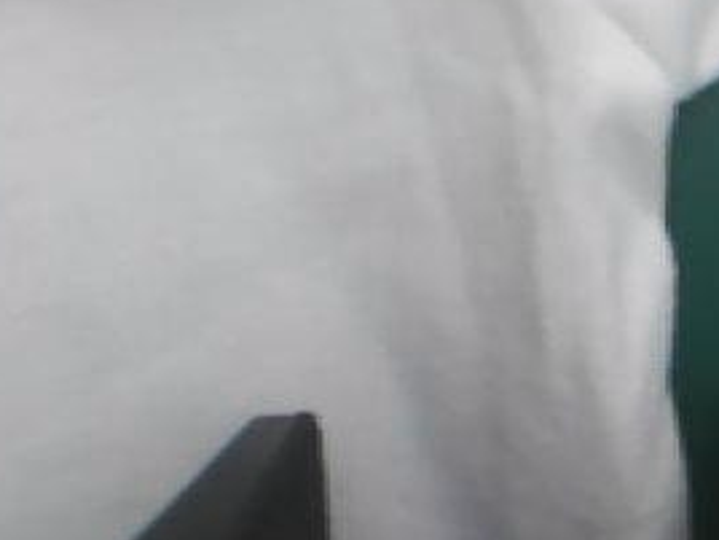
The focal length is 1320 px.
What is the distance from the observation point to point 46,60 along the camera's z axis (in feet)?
0.435

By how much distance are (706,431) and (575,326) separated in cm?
1.6

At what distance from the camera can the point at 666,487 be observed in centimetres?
12.3

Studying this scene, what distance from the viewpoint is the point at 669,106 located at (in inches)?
4.73

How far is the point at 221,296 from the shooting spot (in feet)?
0.434

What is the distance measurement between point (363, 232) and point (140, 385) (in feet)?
0.087

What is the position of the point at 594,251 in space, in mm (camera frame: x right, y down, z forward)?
(22, -2, 121)

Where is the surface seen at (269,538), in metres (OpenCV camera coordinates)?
(-0.006, 0.020, 0.102)

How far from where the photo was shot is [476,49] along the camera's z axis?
0.124 meters

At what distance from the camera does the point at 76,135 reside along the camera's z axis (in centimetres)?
13.3

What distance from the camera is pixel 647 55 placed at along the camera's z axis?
0.120m

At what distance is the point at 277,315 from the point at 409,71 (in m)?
0.027

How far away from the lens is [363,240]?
0.130 meters

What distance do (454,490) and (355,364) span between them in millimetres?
15

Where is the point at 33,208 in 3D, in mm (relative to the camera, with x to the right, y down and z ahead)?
(-31, -6, 134)

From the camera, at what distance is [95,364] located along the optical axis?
13.5 centimetres

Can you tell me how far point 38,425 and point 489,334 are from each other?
4.5 cm
